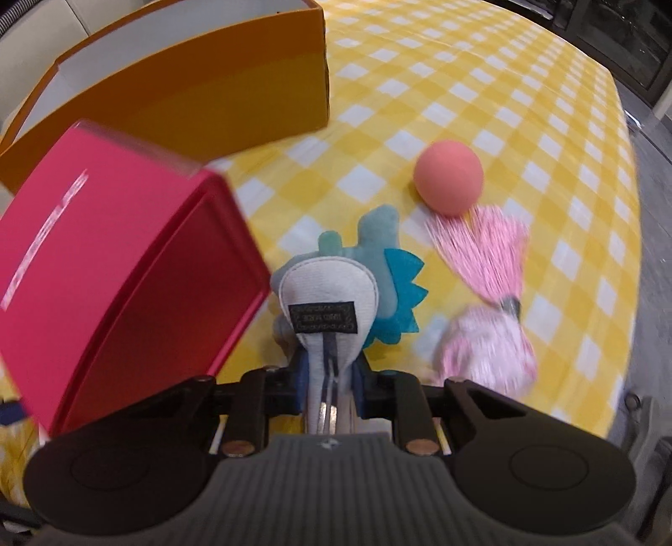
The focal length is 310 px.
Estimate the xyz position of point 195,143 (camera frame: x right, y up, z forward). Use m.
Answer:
(-0.109, 0.113, 0.220)

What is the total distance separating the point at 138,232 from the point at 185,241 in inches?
0.68

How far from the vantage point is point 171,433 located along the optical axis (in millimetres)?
56

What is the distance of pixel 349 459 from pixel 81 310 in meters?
0.090

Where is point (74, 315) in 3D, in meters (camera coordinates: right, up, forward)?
(-0.082, -0.010, 0.077)

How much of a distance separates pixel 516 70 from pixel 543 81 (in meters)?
0.046

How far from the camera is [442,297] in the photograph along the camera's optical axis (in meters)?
0.196

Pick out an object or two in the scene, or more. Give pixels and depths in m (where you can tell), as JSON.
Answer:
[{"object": "teal plush toy", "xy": [395, 273], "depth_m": 0.154}, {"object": "pink tassel charm", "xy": [487, 336], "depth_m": 0.158}, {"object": "pink ball", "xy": [448, 179], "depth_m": 0.190}, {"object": "white carrot-shaped felt pouch", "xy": [328, 303]}]

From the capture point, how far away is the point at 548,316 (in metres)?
0.189

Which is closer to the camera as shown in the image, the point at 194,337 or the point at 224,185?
the point at 224,185

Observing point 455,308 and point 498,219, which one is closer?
point 455,308

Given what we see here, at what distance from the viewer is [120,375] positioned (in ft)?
0.306

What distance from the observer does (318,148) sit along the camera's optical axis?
0.244 m

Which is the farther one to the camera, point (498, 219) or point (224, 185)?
point (498, 219)

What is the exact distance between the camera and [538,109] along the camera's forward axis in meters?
0.274

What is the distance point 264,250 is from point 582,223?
0.277 meters

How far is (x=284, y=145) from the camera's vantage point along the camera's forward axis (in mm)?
247

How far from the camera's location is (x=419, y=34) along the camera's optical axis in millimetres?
333
